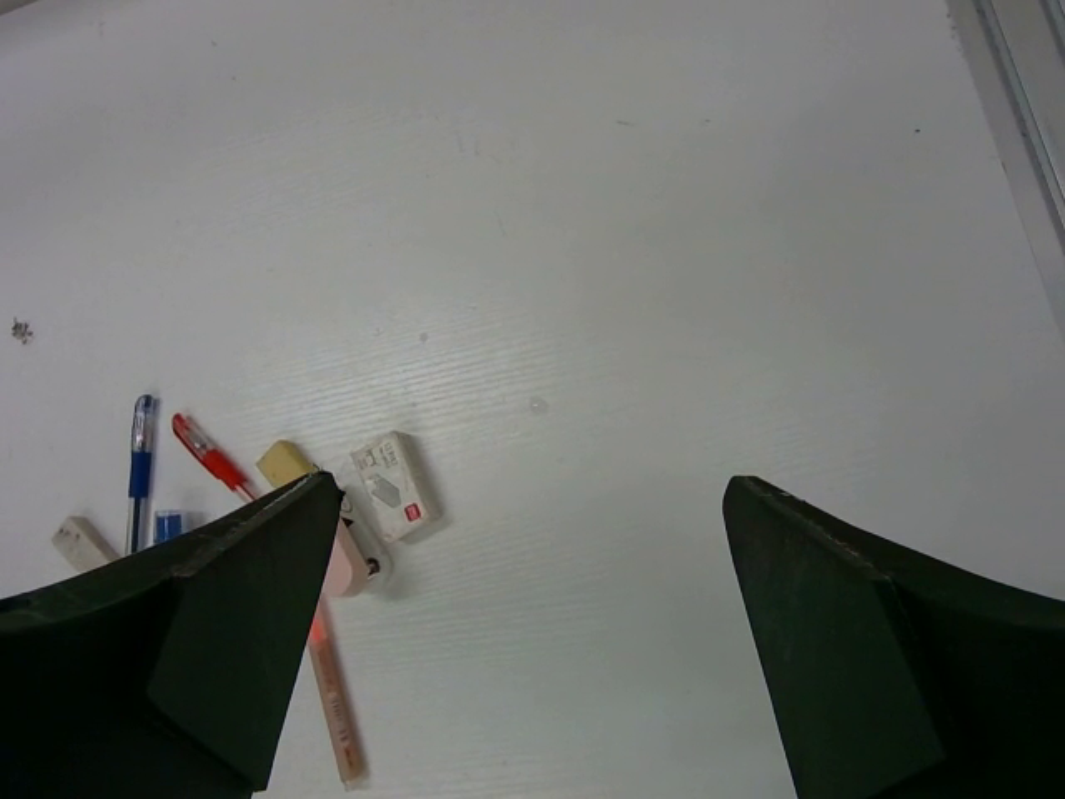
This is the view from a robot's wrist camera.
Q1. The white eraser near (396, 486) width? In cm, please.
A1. 3.2 cm.

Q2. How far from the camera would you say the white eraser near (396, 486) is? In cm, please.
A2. 36.0 cm.

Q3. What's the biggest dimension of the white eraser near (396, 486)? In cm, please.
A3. 5.5 cm.

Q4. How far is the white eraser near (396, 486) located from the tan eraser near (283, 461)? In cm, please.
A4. 7.5 cm.

